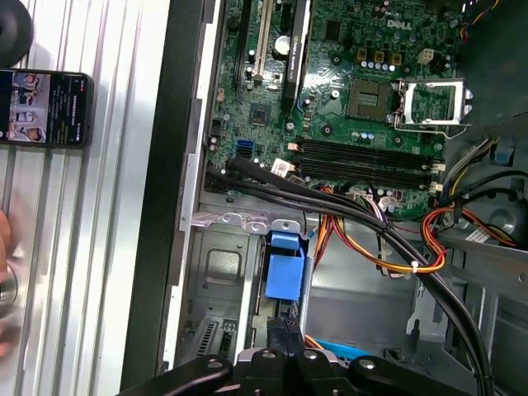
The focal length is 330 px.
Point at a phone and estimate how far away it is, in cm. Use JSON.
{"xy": [45, 108], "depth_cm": 33.9}
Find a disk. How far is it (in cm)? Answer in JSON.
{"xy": [285, 267], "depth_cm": 19.8}
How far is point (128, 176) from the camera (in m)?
0.354
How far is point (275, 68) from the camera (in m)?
0.336
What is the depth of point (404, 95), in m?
0.333
